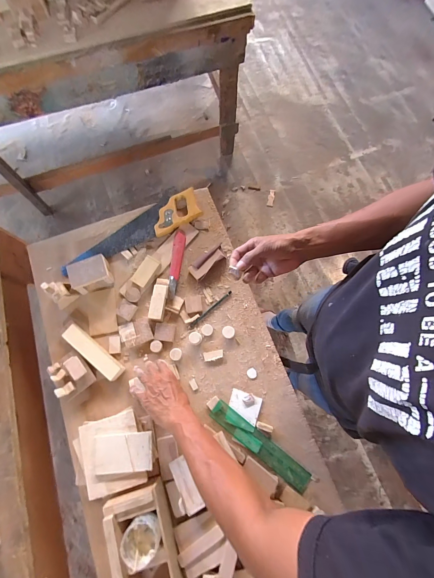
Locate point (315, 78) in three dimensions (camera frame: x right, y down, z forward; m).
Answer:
(0.652, -1.390, 1.752)

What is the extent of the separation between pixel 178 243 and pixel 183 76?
0.939m

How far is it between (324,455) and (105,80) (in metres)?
1.869

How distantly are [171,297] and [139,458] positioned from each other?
0.351m

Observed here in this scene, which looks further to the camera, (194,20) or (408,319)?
(194,20)

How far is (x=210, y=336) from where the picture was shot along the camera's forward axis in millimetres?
662

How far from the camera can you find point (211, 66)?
3.741 ft

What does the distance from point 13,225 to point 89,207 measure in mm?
434

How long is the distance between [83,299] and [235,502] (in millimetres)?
568

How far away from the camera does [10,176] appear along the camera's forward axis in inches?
49.14

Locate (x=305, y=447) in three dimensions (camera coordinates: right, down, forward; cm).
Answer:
(19.8, 35.2, 59.1)

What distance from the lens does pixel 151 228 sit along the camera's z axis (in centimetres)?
72.4

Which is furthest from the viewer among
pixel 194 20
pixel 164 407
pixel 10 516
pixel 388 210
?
pixel 194 20

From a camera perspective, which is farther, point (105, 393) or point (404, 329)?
point (105, 393)

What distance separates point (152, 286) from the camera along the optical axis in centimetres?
70.1

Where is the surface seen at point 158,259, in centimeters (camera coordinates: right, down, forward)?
(-15.8, -7.9, 71.3)

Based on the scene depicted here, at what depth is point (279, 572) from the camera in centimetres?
25.0

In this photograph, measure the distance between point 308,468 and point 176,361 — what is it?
37.6cm

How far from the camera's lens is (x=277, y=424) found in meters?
0.605

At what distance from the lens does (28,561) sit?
0.538m

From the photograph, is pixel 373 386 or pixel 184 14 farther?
pixel 184 14

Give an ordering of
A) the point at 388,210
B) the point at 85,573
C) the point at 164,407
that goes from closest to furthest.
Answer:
the point at 388,210 < the point at 164,407 < the point at 85,573

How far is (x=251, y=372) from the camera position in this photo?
2.082 feet
